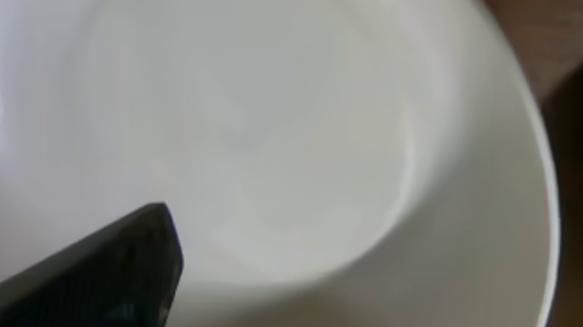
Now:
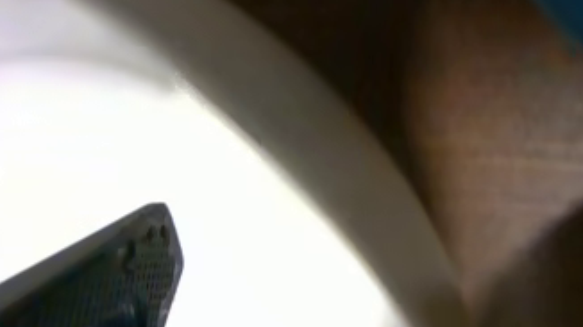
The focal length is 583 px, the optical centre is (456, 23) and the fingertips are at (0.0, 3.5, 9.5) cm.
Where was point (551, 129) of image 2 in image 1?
[573, 3]
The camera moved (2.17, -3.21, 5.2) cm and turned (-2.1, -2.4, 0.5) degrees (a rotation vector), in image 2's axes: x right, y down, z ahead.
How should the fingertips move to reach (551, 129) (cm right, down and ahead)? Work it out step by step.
Same point in image 1: (573, 3)
Lens distortion: small
With the camera's turn undone = (573, 3) rotated by (2.1, 2.4, -0.5) degrees = (599, -20)
Shift in y = -20 - 129 = -149 px
Pixels from centre = -20 - 23 = -43 px
Depth = (focal length × move down - pixels from centre × move ahead) / shift = (583 × (-3.21) - (-43) × 5.2) / (-149) = (-1871.43 - (-223.6)) / (-149) = -1647.83 / (-149) = 11.1 cm
Right of the camera = (x - centre x) × depth / focal length = (551 - 456) × 11.1 / 583 = 1.8 cm
Down from the camera = (y - centre y) × depth / focal length = (129 - 23) × 11.1 / 583 = 2.0 cm
From the fingertips = (right, down, depth) - fingertips = (1.8, 2.0, 11.1) - (0.0, 3.5, 9.5) = (1.8, -1.5, 1.6) cm
Would the fingertips close on that exact spot? no
